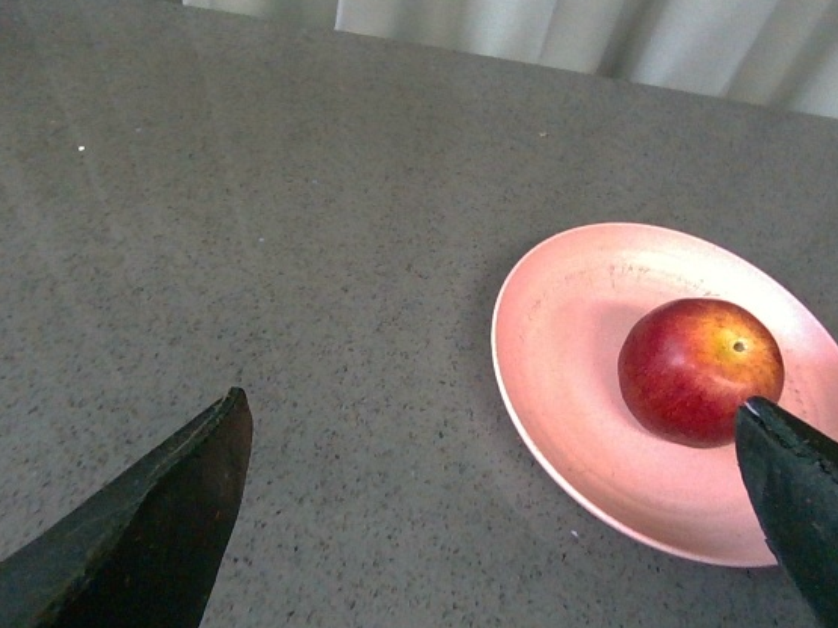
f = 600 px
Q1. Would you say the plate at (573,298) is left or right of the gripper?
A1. right

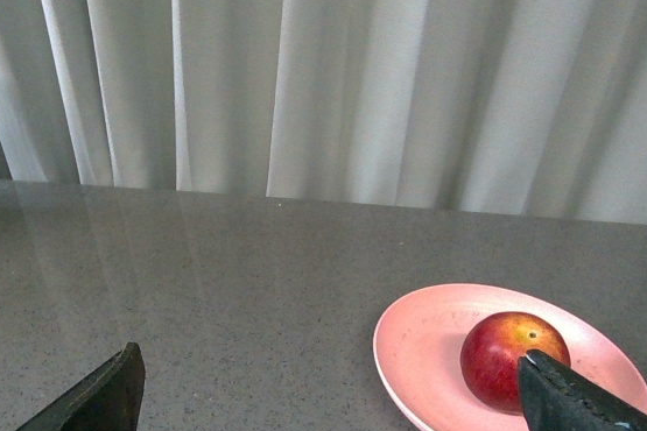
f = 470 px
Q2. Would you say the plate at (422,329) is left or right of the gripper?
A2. right

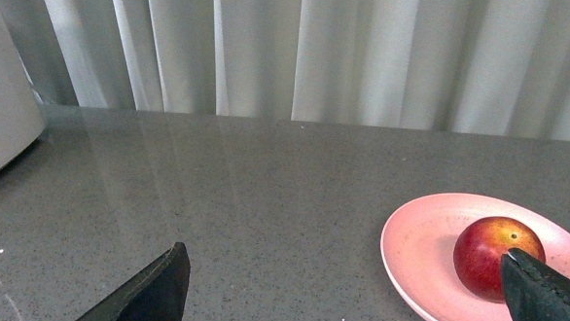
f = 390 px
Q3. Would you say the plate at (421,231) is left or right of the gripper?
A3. right

